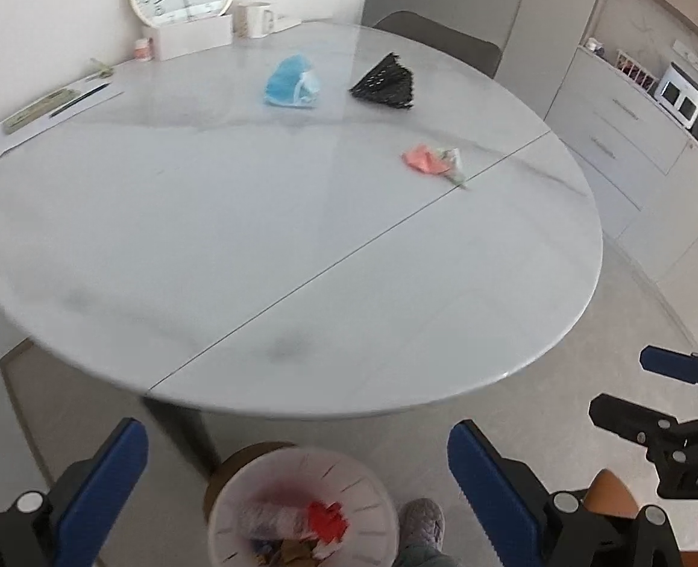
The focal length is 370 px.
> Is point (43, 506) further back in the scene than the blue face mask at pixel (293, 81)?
no
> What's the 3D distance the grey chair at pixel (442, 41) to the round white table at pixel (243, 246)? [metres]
1.118
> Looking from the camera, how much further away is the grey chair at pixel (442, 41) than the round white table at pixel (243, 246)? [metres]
0.664
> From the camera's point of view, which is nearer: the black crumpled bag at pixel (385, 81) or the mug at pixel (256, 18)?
black crumpled bag
